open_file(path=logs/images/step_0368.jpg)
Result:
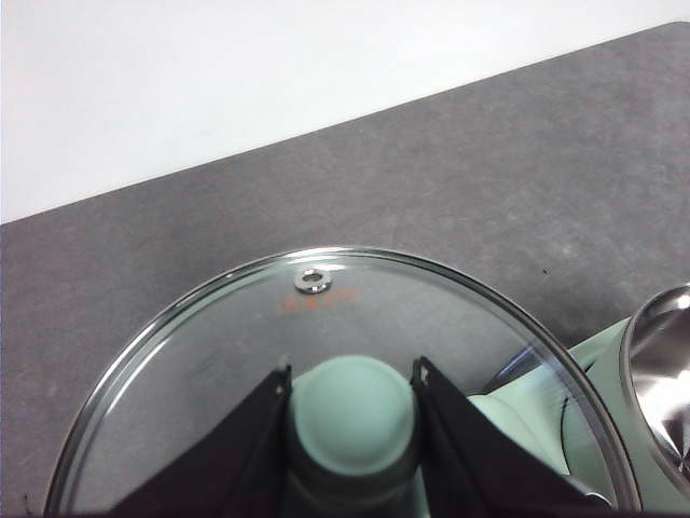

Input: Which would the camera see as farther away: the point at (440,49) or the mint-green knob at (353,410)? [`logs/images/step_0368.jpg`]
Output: The point at (440,49).
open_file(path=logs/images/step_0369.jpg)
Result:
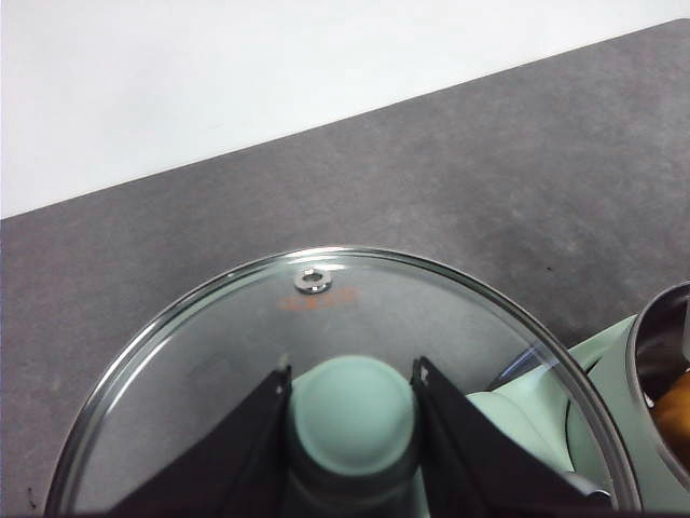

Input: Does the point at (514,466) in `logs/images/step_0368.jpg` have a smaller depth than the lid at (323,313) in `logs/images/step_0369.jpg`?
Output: Yes.
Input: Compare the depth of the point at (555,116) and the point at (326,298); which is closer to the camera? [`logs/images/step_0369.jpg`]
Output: The point at (326,298).
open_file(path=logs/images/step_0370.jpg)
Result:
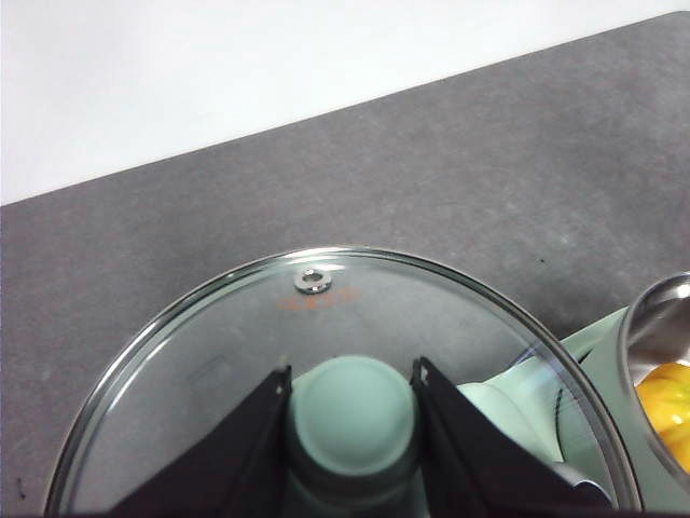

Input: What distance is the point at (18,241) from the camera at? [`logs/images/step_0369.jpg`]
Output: 46.4 cm.
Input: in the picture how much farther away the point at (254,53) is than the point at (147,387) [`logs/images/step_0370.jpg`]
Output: 34.6 cm.
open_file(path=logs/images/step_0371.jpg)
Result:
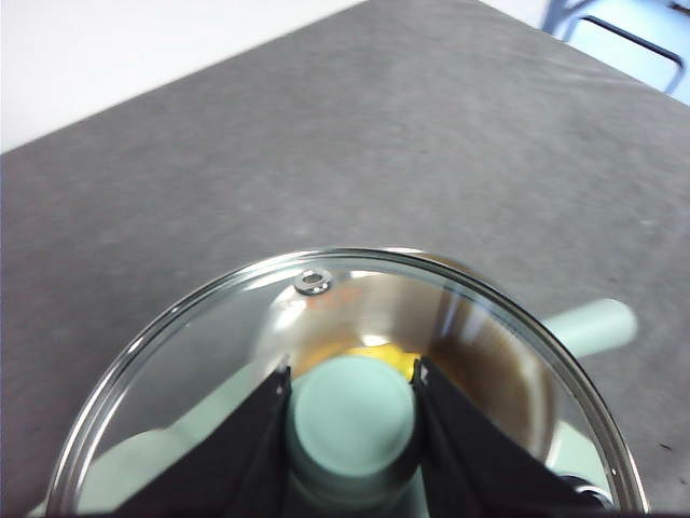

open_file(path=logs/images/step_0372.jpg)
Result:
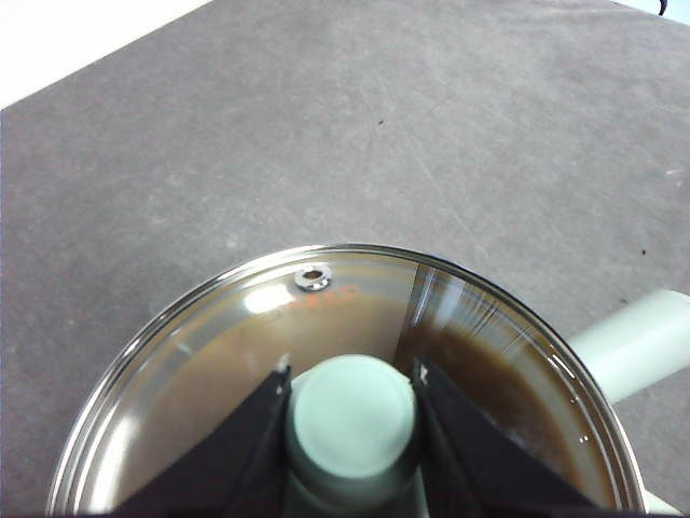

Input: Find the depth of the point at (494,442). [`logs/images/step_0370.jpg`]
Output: 8.2 cm.
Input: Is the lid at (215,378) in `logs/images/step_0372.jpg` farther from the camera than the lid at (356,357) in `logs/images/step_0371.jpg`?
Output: Yes.
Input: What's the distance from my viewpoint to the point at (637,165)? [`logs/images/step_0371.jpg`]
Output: 59.3 cm.
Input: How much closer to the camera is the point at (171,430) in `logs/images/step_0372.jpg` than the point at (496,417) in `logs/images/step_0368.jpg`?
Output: 13.7 cm.
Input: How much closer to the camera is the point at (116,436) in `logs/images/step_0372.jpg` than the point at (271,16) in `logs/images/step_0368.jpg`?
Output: 32.4 cm.
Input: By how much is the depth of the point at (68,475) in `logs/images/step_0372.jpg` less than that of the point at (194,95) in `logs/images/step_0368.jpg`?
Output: 35.2 cm.
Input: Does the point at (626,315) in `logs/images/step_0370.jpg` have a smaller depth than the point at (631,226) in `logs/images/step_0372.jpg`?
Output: Yes.
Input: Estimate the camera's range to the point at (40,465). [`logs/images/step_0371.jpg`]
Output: 32.9 cm.
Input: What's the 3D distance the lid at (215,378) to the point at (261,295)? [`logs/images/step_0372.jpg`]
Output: 3.1 cm.
